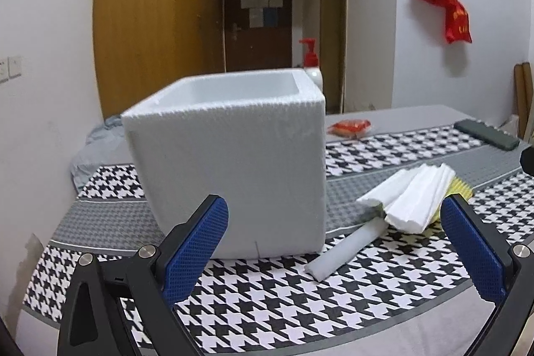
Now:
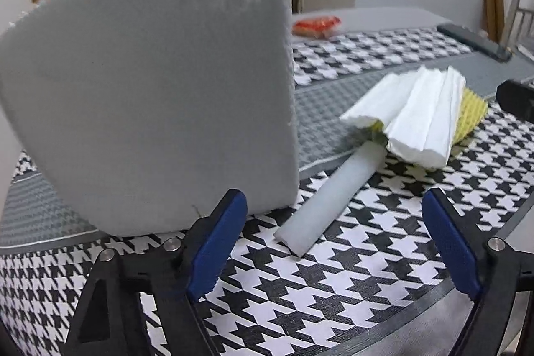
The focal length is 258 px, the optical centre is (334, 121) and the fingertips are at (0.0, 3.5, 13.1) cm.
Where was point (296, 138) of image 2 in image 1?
[325, 210]
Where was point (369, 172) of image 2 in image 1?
[373, 237]
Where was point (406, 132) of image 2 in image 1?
[399, 210]
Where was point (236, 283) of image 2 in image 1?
[274, 293]
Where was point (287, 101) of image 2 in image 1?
[321, 181]
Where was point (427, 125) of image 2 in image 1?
[415, 205]
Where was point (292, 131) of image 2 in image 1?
[322, 204]
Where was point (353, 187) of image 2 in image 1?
[361, 244]
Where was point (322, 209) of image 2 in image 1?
[338, 255]
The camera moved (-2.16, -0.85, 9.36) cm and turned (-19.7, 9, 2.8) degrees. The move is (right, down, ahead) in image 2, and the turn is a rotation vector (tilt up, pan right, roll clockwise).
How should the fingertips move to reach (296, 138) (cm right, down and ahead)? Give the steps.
Match in image 1: (325, 210)
Lens distortion: too large to triangulate
Depth by eye ≈ 13.0 cm
Right of the camera = (x - centre x) * depth / focal length = (296 - 334) * 13.0 / 258 = -1.9 cm
Down from the camera = (y - centre y) * depth / focal length = (138 - 121) * 13.0 / 258 = 0.9 cm
From the fingertips = (right, down, depth) - fingertips = (-1.9, 0.9, 13.0) - (0.0, 3.5, 13.1) = (-1.9, -2.6, -0.1) cm
Between the fingers? no
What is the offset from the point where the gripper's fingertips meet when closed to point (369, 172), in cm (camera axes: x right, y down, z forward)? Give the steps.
Match in image 1: (373, 237)
Lens distortion: too large to triangulate
Depth by eye ≈ 17.8 cm
Right of the camera ≈ 2.5 cm
Down from the camera ≈ 3.7 cm
From the fingertips = (right, down, depth) - fingertips = (2.5, 3.7, 17.8) - (0.0, 3.5, 13.1) = (2.5, 0.2, 4.7) cm
Between the fingers? no
